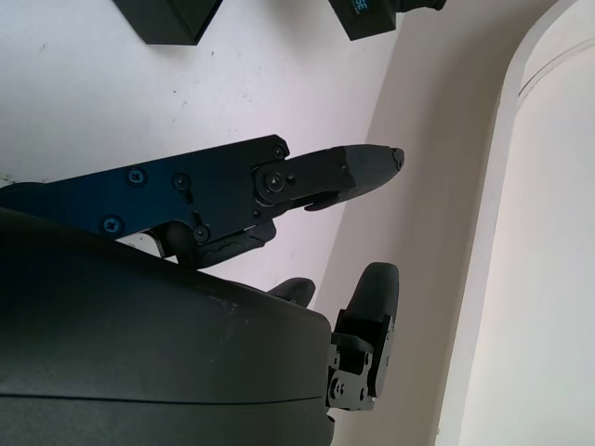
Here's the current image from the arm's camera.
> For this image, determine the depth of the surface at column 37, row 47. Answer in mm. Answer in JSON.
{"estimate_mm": 173}
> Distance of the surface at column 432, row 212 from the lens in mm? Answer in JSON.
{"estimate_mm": 578}
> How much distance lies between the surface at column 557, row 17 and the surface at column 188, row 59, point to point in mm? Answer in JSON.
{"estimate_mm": 636}
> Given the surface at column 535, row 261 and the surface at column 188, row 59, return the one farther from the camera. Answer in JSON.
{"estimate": "surface at column 535, row 261"}
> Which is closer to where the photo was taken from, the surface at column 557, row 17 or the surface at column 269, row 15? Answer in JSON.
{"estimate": "surface at column 269, row 15"}
